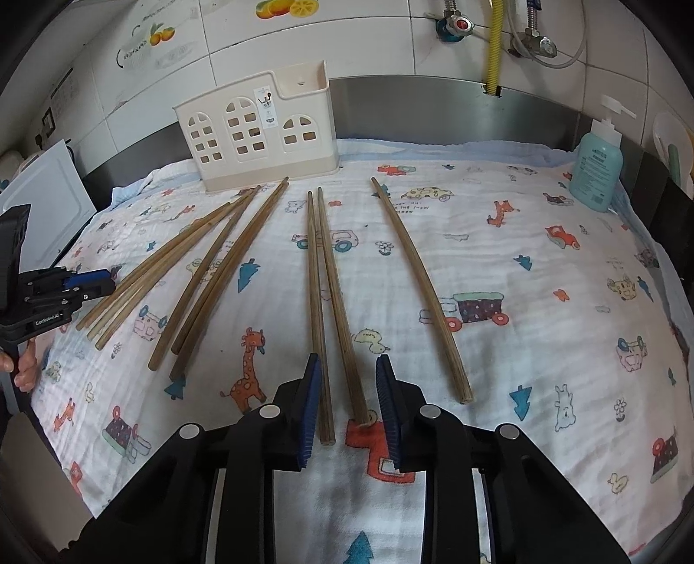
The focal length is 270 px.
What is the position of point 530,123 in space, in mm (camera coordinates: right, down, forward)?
(302, -280, 290)

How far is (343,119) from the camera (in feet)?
1.135

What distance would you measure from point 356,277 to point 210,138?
0.857 feet

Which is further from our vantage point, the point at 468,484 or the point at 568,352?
the point at 568,352

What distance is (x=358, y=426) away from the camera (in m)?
0.115

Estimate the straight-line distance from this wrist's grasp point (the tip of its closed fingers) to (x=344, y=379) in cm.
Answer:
0.8

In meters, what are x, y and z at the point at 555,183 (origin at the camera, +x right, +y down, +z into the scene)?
(0.284, -0.152, 0.256)

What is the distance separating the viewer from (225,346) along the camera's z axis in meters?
0.153

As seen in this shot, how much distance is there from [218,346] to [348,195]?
186 mm

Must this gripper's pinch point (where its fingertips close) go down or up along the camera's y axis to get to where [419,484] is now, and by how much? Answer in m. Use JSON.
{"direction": "down", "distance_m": 0.046}

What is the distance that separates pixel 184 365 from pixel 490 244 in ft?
0.775

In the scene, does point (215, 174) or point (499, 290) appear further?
point (215, 174)

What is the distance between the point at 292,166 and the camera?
11.39 inches

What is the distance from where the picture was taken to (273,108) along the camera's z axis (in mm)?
231

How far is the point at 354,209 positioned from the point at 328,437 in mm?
190

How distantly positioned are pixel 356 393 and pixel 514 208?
0.230 m

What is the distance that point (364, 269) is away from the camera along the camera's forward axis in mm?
183

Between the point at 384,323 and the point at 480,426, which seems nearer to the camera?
the point at 480,426

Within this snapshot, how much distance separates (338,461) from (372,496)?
2.3 centimetres

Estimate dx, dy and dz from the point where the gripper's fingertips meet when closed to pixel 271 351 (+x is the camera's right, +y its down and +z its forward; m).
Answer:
(-0.044, -0.004, 0.019)

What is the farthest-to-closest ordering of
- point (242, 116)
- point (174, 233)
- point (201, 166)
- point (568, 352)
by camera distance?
point (201, 166) → point (174, 233) → point (242, 116) → point (568, 352)

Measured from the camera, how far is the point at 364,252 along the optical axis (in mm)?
195

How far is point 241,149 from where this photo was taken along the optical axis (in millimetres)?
269

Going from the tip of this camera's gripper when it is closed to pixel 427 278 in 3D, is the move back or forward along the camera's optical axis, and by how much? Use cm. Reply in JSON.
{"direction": "forward", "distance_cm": 3.8}

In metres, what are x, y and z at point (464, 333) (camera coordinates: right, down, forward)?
(0.067, 0.022, 0.140)

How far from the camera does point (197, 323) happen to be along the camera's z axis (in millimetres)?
160

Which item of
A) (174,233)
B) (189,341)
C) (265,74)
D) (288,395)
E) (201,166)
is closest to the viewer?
(288,395)
